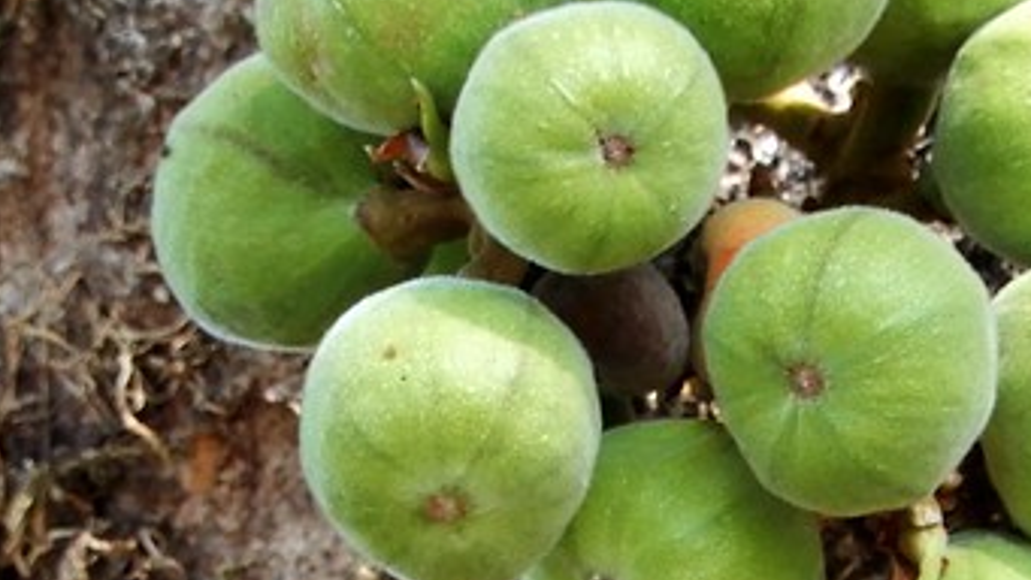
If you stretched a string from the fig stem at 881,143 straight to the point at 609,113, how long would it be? 59 mm
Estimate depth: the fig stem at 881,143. 358 mm
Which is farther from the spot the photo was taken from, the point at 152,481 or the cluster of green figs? the point at 152,481
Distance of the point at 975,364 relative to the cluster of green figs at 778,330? 19 mm
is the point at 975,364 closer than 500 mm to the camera yep
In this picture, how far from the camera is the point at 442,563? 315 mm
